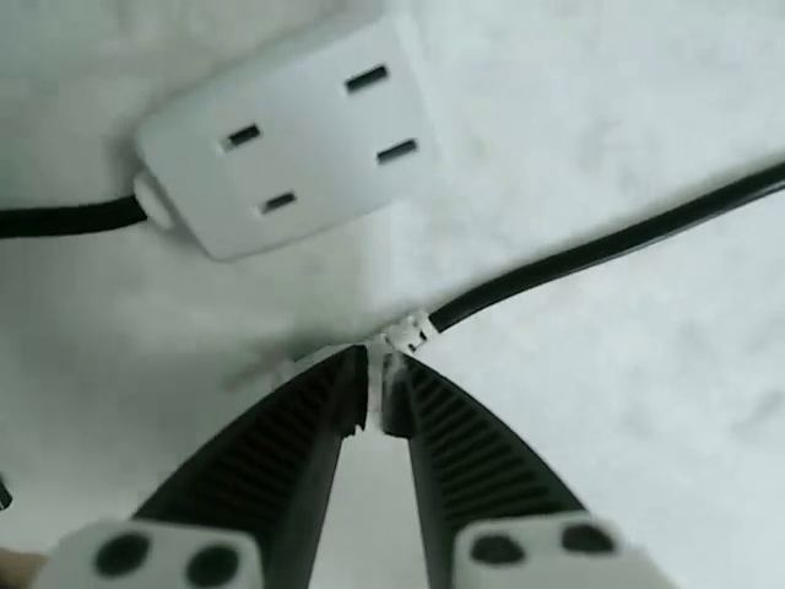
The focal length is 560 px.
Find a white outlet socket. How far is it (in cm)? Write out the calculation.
Position in the image: (290, 135)
Opposite edges: (172, 203), (420, 83)
Span in pixels = sqrt((420 - 172)^2 + (203 - 83)^2) = 276 px
Actual span: about 5.4 cm
Depth = focal length * actual span / span in pixels = 560 * 5.4 / 276 = 11.0 cm
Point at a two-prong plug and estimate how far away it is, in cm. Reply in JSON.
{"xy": [407, 329], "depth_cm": 13.8}
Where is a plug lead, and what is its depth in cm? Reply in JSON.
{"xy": [612, 246], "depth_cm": 12.7}
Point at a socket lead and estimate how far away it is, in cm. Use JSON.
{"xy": [61, 219], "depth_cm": 12.1}
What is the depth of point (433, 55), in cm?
10.7
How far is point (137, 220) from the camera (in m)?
0.122
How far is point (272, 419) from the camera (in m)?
0.105
